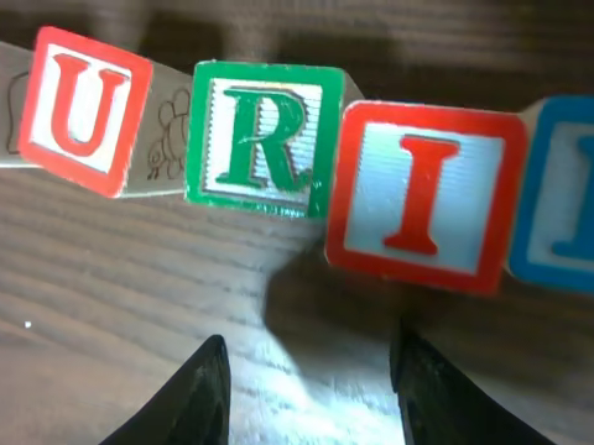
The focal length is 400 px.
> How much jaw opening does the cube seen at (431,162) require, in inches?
1.2 in.
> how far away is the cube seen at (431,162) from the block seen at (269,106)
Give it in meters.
0.031 m.
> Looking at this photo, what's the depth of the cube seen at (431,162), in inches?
2.7 in.
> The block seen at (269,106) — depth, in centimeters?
7.5 cm.
